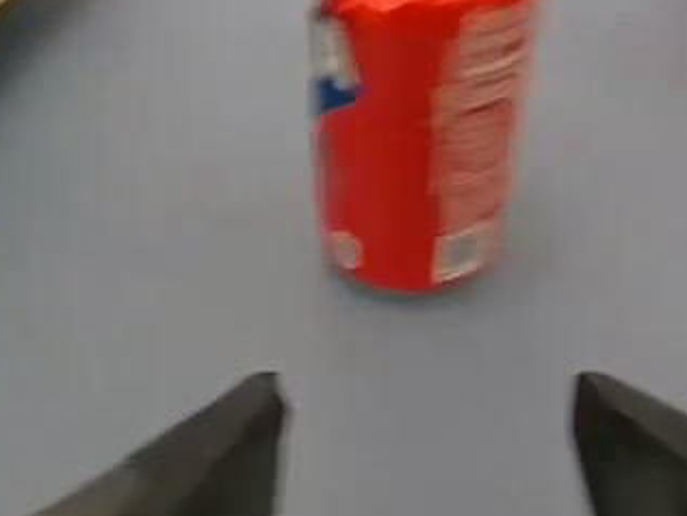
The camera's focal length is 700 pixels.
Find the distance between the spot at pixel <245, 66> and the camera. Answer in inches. 15.4 in.
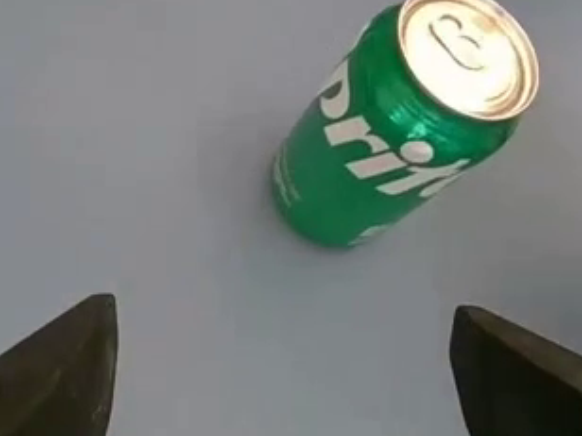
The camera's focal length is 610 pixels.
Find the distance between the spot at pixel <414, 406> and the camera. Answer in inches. 11.5 in.
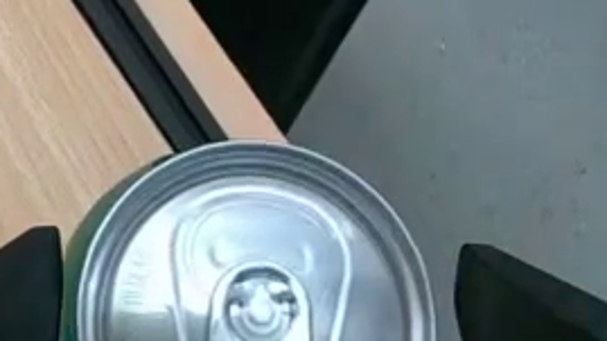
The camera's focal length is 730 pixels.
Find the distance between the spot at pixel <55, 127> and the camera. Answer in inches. 9.4 in.
